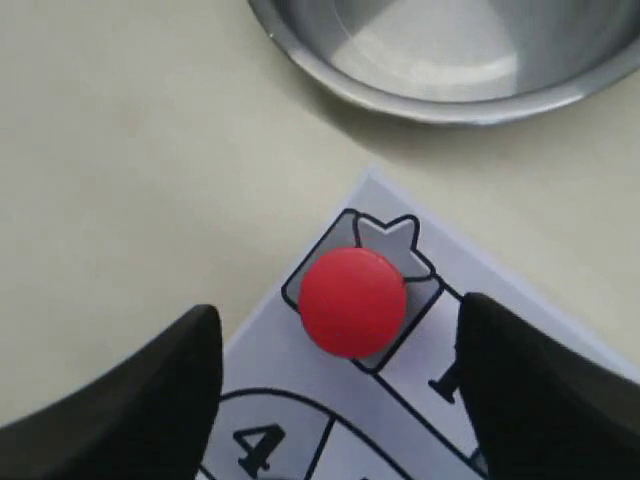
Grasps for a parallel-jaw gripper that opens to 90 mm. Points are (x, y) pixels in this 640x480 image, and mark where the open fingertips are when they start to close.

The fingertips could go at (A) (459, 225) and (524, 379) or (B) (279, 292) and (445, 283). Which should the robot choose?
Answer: B

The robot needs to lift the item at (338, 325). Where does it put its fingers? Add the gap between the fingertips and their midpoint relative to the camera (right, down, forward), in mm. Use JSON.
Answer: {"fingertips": [[340, 226], [381, 375]], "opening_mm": 55, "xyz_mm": [15, 28, 178]}

